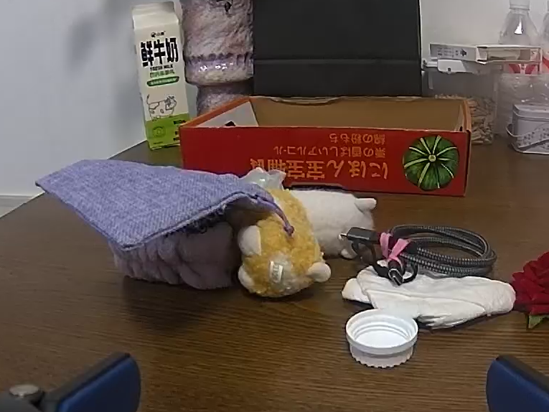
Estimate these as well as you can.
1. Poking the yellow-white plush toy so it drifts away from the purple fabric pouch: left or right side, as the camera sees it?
Left.
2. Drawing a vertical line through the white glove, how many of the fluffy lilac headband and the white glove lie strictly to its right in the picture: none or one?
None.
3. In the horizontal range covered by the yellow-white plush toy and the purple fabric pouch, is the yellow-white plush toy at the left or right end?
Right.
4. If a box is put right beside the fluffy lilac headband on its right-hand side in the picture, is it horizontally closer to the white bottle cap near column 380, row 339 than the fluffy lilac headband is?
Yes.
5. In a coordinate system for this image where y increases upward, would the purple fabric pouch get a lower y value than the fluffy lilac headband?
No.
